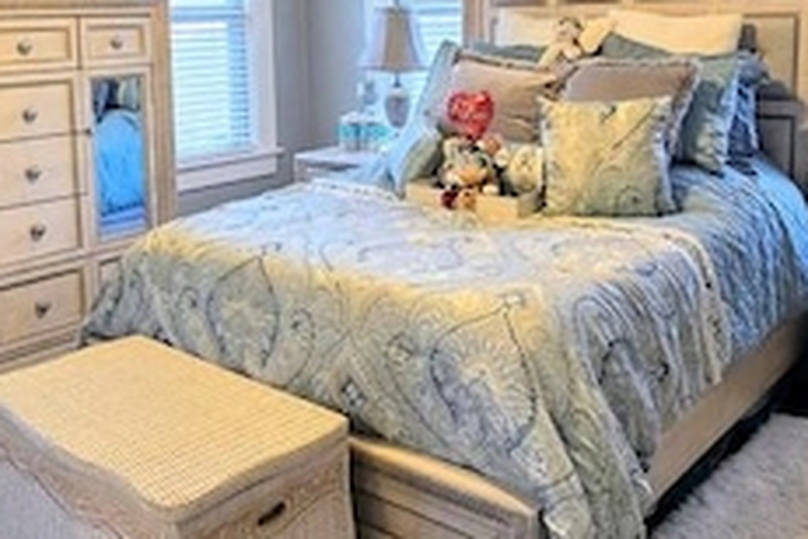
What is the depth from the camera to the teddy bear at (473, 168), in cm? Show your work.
Edges: (456, 135), (456, 208)
True span parallel to the image plane ≈ 22.5 cm
Apparent span = 208 - 135 = 73 px
Focal length ≈ 920 px
Distance = focal length * true span / apparent span = 920 * 22.5 / 73 = 283.6 cm
